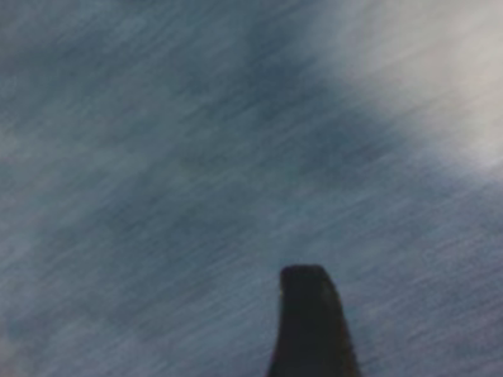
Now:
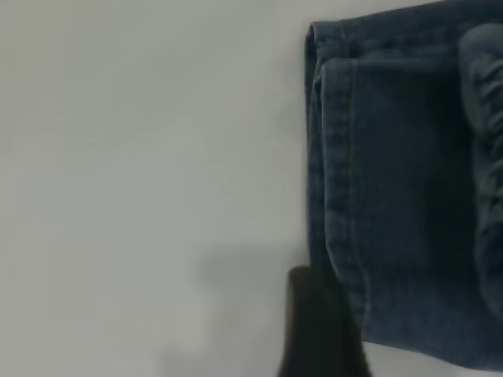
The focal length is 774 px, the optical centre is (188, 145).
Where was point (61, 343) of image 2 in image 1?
out of view
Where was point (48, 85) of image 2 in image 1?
out of view
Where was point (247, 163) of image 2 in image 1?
out of view
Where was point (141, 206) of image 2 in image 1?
out of view
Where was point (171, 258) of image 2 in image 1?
out of view
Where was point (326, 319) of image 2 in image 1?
on the gripper
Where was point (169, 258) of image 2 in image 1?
out of view
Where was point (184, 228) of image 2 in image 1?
out of view
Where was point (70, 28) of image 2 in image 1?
out of view
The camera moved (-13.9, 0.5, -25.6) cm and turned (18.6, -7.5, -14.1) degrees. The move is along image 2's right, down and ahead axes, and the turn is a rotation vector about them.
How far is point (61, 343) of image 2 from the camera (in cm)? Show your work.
In image 1: out of view, so can't triangulate
Depth by eye ≈ 45.0 cm
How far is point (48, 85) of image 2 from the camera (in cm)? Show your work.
In image 1: out of view, so can't triangulate
Depth by eye ≈ 51.0 cm
